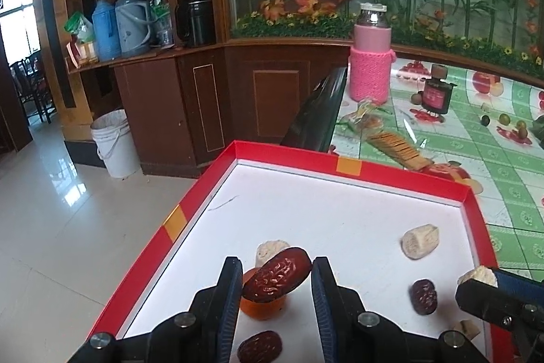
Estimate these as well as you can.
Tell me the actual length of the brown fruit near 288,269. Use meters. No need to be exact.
0.03 meters
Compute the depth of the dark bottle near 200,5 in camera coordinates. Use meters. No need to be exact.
1.12 meters
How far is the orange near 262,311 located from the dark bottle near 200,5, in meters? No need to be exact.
1.38 meters
